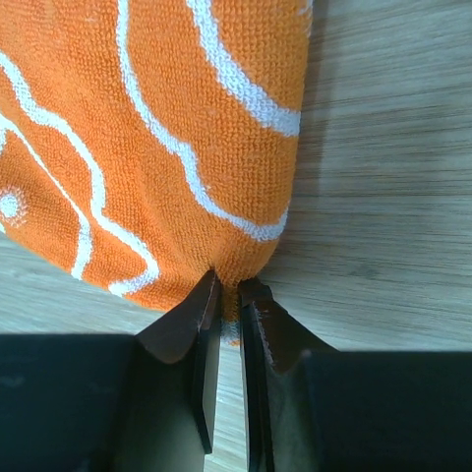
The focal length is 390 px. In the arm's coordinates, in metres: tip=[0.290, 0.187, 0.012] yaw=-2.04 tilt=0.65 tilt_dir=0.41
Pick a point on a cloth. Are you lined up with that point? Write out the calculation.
Cloth: at (119, 133)
Where the gripper would land if lowered straight down: (237, 274)
Gap right in the picture ≈ -0.040 m
Gap up in the picture ≈ 0.054 m
Picture right, in the arm's axes = (cos(yaw), sin(yaw)) = (cos(-2.04), sin(-2.04)) = (-0.452, -0.892)
Picture up, in the arm's axes = (-sin(yaw), cos(yaw)) = (0.892, -0.452)
Move = gap right × picture right + gap up × picture up = -0.040 × (-0.452, -0.892) + 0.054 × (0.892, -0.452) = (0.066, 0.011) m
Target = tip + move = (0.290, 0.187) + (0.066, 0.011) = (0.356, 0.198) m
Distance to move = √(0.066² + 0.011²) = 0.067 m
Lined up (within 0.02 m)? 0.067 ≥ 0.02, so no
